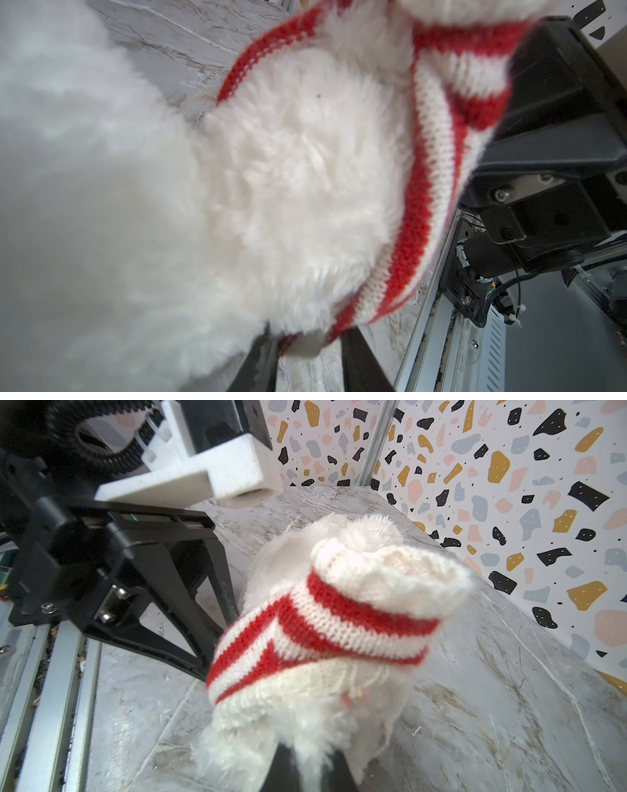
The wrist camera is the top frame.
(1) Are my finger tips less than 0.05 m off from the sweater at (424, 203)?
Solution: No
